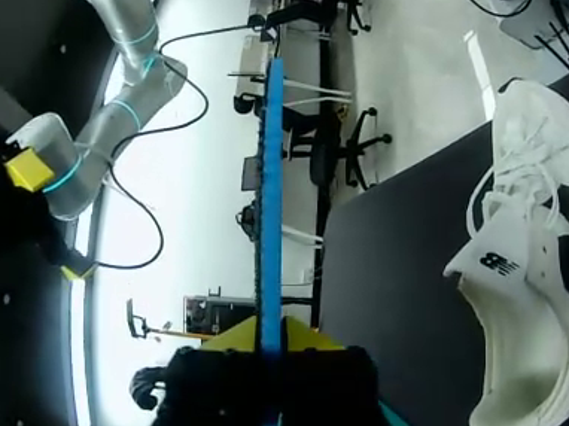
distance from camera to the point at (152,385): 219 cm.
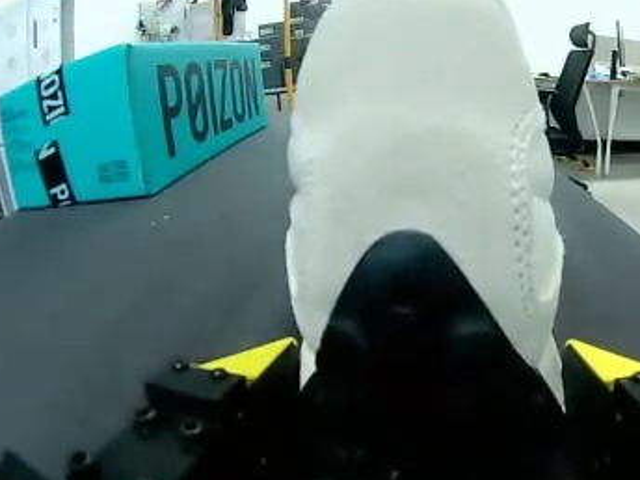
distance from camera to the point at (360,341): 7 cm.
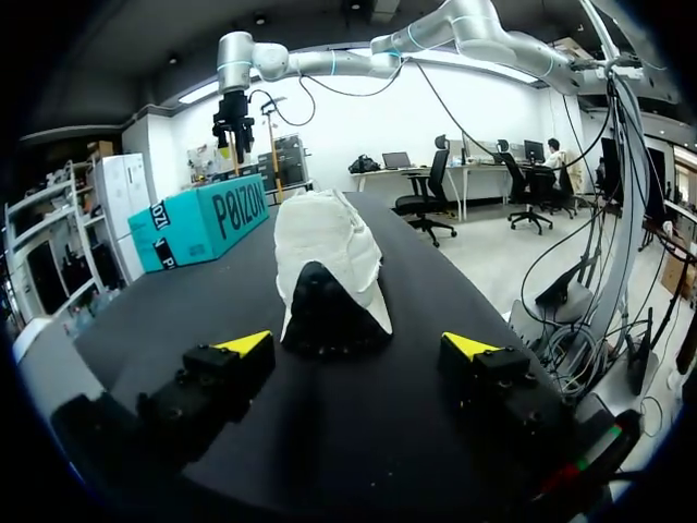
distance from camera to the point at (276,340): 19 cm.
